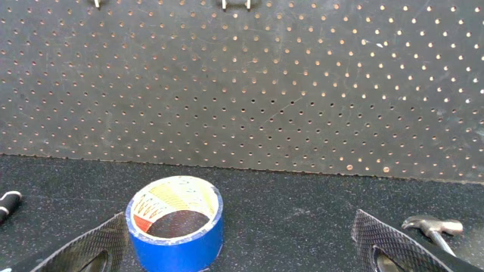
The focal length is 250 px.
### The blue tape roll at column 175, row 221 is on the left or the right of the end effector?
left

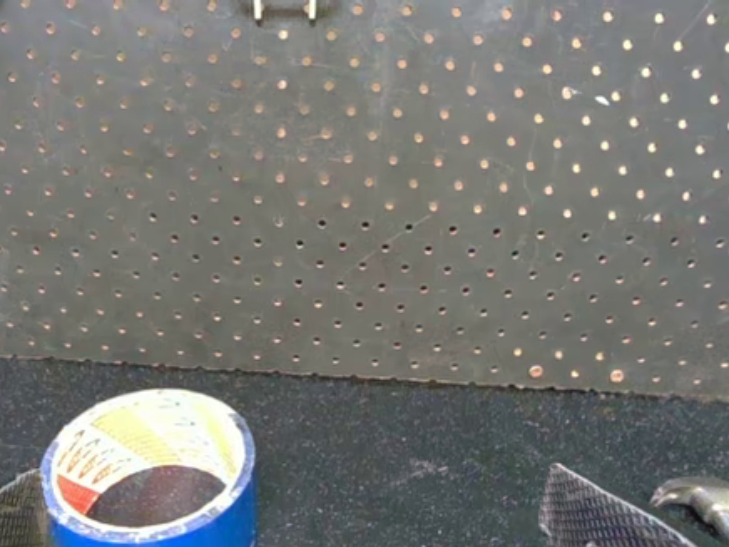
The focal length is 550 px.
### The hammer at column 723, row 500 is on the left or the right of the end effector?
right

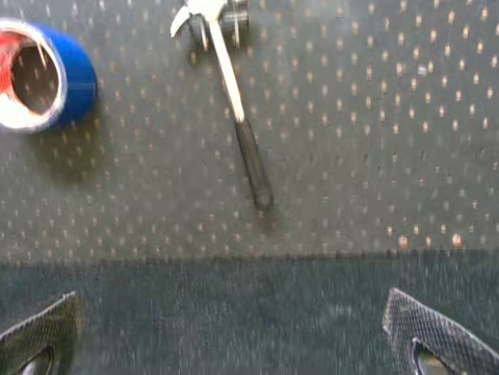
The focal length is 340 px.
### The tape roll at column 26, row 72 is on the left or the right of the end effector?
left

